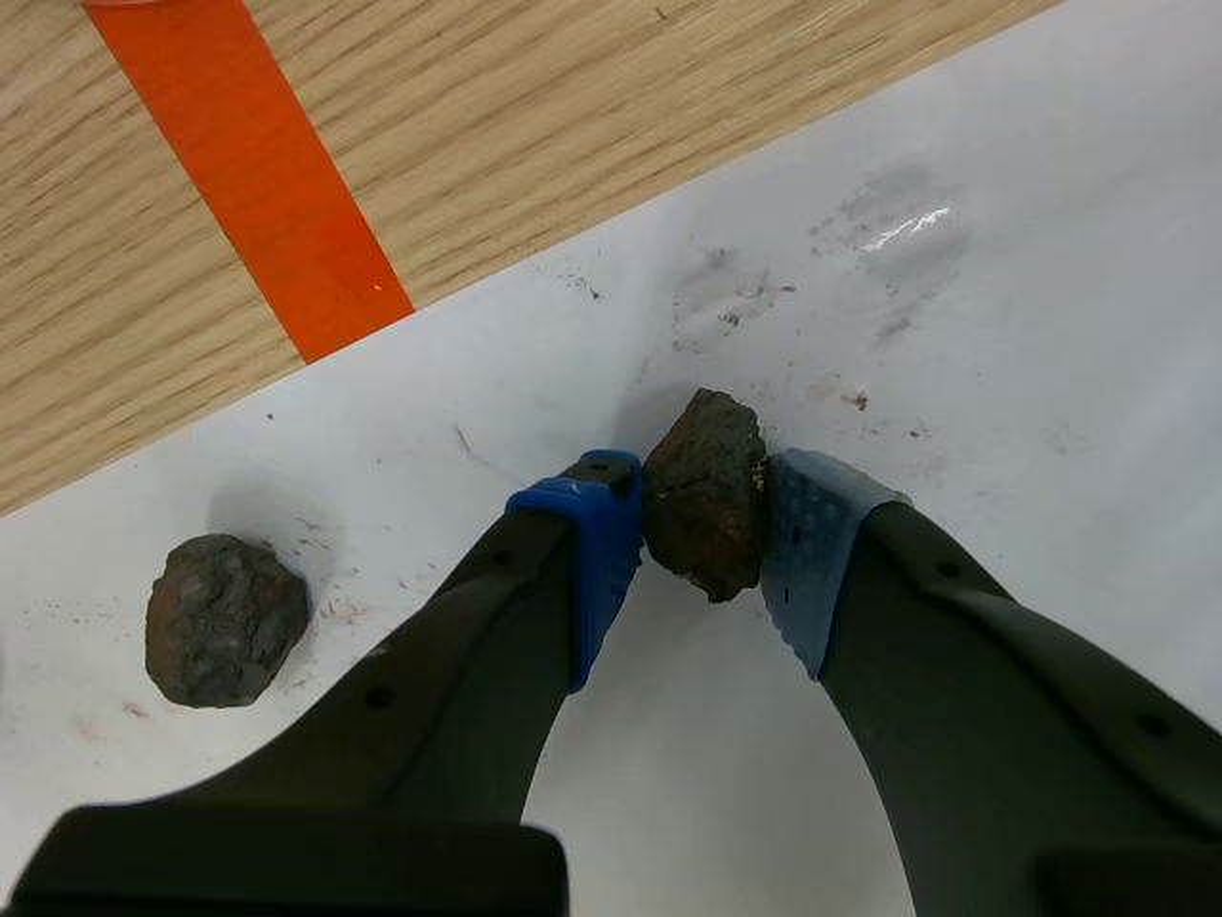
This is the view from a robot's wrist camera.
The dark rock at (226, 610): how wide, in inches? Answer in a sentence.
The dark rock at (226, 610) is approximately 0.9 in in width.
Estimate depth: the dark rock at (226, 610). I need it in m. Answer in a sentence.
The camera sees the dark rock at (226, 610) at a depth of 0.118 m.
